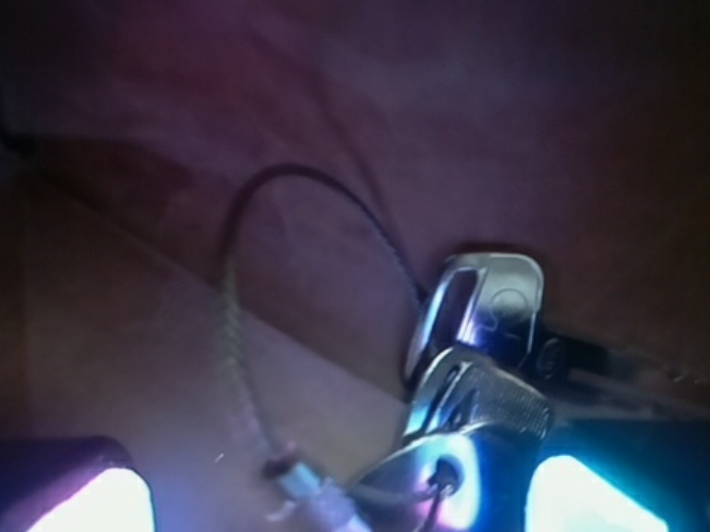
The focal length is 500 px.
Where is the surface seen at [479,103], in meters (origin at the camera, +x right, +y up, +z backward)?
(0.017, 0.022, -0.069)

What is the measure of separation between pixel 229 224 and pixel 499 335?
4.9 centimetres

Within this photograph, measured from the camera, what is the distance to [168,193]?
0.081m

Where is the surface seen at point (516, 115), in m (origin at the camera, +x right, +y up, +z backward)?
(0.022, 0.021, -0.070)

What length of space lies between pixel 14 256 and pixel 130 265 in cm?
1.8

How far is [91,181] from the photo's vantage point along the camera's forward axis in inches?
3.14

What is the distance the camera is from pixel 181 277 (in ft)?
0.266

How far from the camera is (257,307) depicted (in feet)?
0.271

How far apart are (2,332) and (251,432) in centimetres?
4.1

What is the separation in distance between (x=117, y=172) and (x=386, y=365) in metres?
0.055

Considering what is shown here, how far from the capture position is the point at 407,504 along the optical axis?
0.244 ft

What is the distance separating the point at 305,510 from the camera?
71 mm

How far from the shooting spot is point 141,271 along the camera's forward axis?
3.13 inches

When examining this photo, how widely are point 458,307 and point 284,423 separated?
0.113 ft

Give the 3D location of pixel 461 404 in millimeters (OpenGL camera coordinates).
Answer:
(17, -23, -81)

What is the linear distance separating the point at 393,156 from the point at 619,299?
0.144ft

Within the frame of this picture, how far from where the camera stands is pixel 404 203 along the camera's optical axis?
0.264 ft

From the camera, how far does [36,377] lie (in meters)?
0.068
